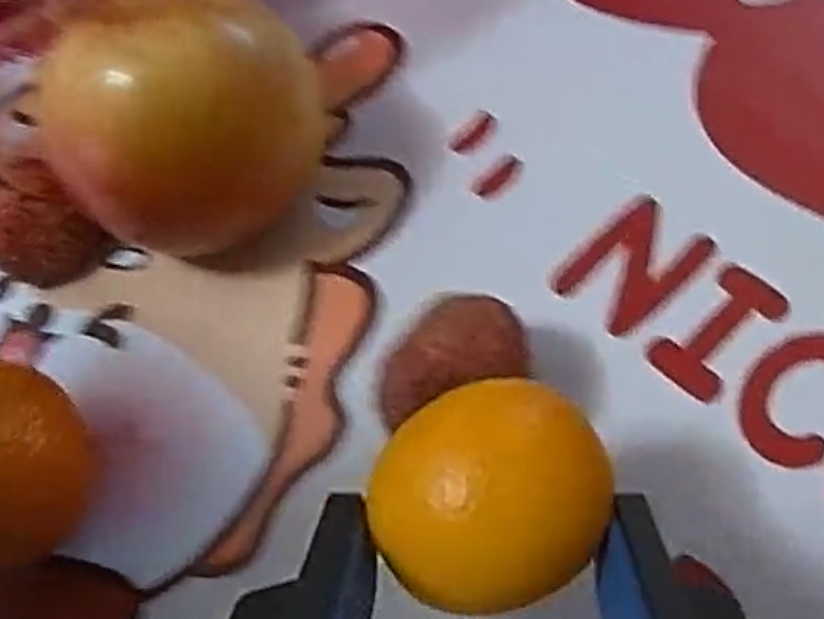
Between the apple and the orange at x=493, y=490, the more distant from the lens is the apple.
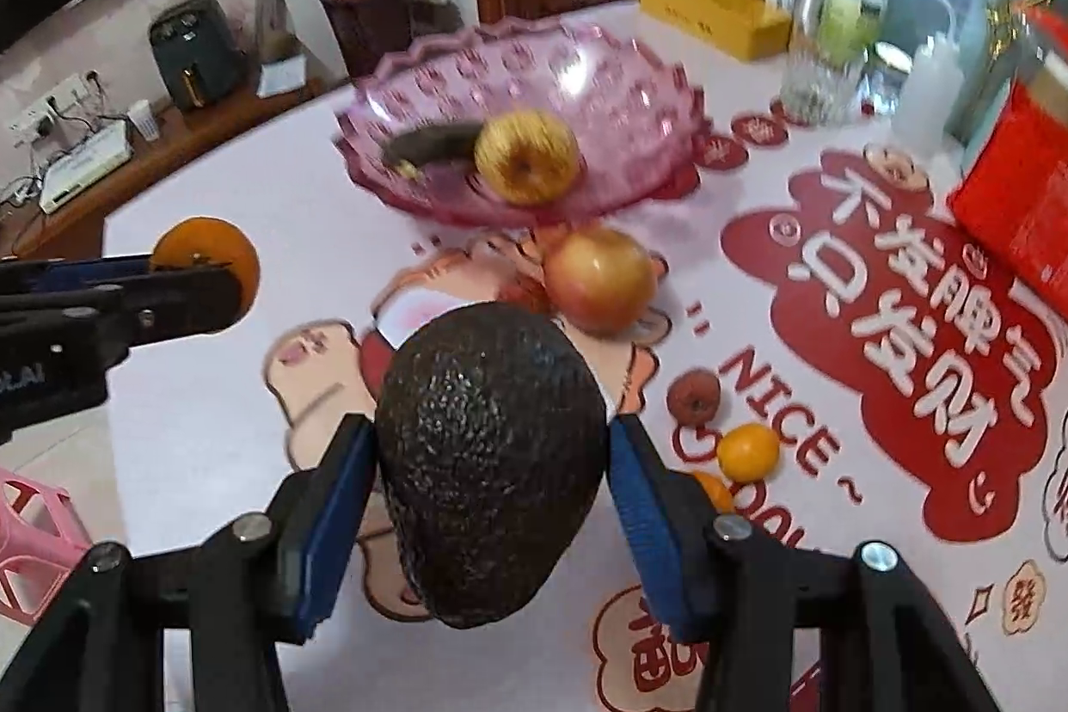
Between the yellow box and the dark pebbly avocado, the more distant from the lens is the yellow box.
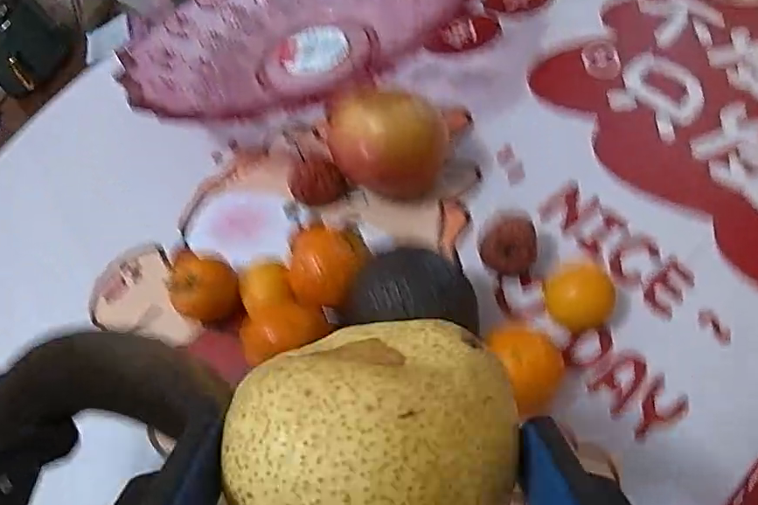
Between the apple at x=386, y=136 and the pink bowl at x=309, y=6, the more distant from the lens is the pink bowl.
